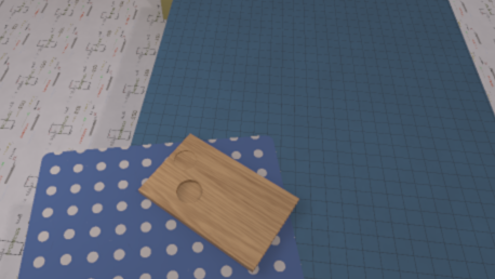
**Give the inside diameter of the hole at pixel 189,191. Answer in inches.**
1.7

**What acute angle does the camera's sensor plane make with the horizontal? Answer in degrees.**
35

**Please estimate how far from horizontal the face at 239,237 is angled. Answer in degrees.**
0

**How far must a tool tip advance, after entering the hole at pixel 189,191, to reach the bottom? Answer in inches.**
0.3

